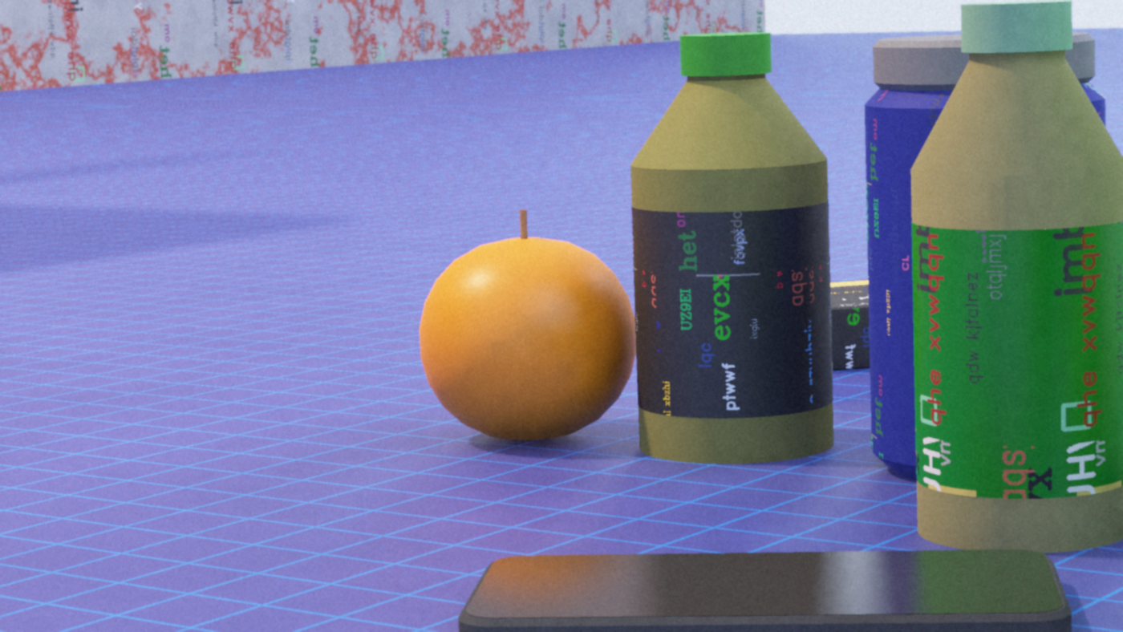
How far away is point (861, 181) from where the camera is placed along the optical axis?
191.8 cm

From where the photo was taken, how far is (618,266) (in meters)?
1.42

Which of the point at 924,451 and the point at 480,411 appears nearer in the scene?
the point at 924,451

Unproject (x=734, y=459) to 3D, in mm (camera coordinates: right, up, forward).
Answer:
(56, -47, 843)

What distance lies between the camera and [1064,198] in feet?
2.26

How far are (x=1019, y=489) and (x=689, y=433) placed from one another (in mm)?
169

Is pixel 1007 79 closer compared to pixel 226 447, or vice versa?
pixel 1007 79

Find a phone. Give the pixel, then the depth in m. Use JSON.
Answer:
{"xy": [772, 593], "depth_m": 0.633}

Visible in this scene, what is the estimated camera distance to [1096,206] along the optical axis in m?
0.69

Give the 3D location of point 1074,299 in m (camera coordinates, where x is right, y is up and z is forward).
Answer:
(0.137, 0.004, 0.694)

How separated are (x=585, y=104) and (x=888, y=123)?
94.84 inches

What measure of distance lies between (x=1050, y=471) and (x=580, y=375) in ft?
0.70

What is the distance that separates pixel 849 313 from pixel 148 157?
1554mm

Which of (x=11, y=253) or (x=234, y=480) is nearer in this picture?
(x=234, y=480)

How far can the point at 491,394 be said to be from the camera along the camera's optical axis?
2.854 ft

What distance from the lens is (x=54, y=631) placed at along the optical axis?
2.149 ft

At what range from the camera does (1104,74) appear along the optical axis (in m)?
3.48

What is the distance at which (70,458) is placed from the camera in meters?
0.90
